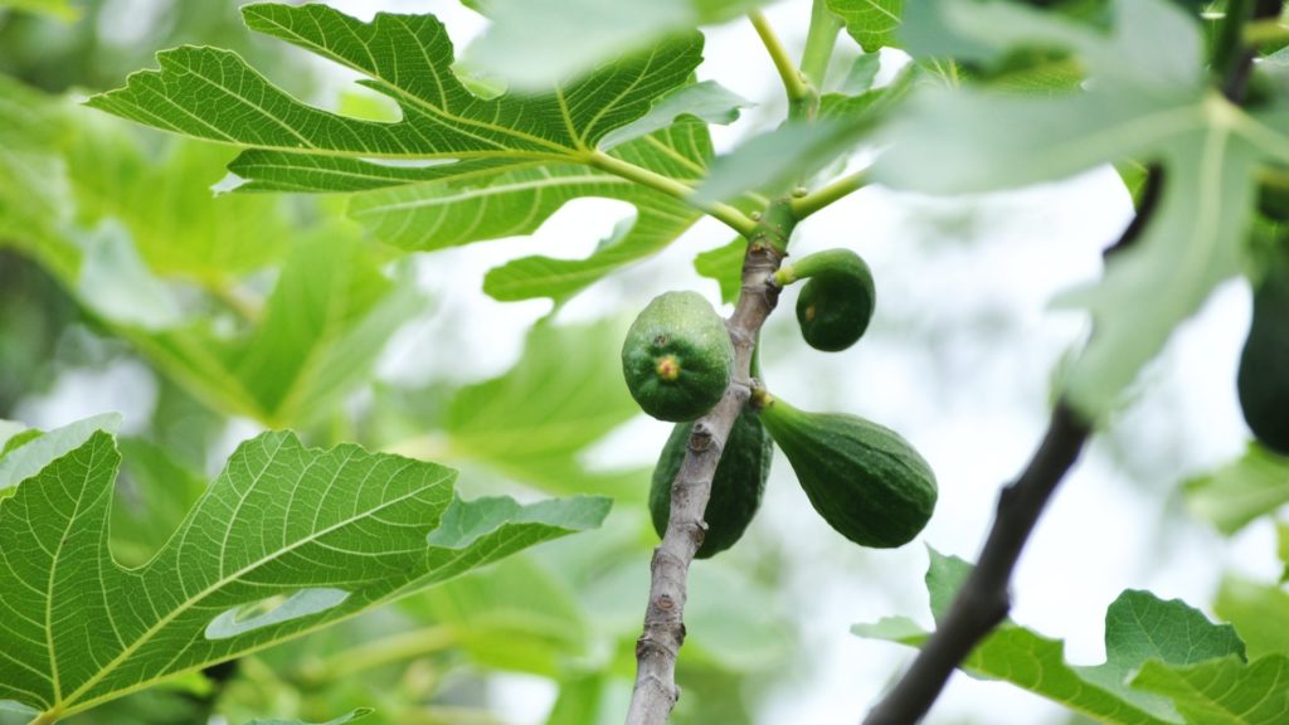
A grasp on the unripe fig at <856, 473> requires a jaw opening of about 1.1 inches.
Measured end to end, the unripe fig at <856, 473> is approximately 2.0 inches.
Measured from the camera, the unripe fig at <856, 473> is 20.6 inches away.
